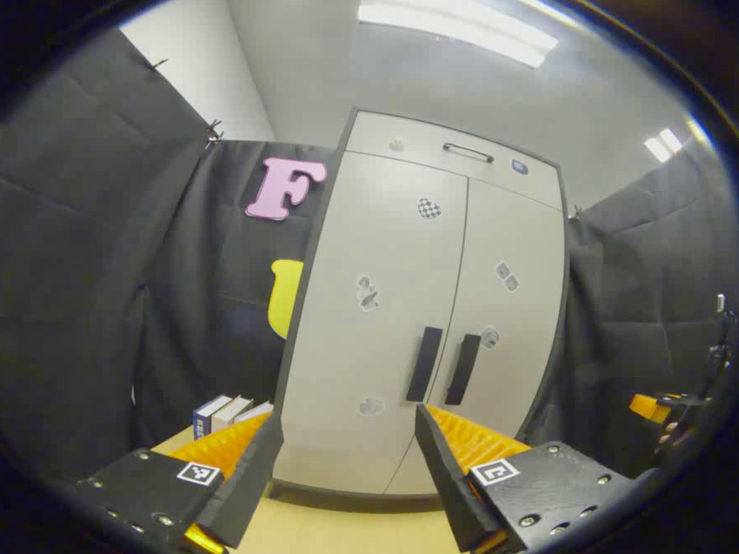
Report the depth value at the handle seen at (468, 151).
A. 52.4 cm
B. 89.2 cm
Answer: A
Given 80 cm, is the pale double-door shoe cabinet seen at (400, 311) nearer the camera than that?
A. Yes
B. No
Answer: A
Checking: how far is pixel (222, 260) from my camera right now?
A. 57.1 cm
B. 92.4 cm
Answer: B
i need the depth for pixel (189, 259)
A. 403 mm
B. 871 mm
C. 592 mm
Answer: B
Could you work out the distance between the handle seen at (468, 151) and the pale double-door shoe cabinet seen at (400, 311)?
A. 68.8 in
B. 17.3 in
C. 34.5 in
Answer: B
